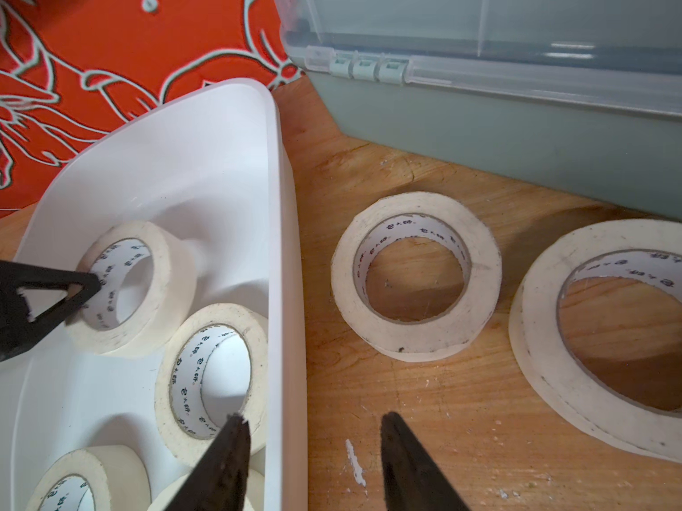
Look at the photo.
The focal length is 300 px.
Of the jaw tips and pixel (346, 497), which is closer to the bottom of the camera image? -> pixel (346, 497)
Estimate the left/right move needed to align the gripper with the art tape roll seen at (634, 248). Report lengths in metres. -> right: 0.18
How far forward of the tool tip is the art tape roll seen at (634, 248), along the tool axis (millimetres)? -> 95
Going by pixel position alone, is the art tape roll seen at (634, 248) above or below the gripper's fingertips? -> above
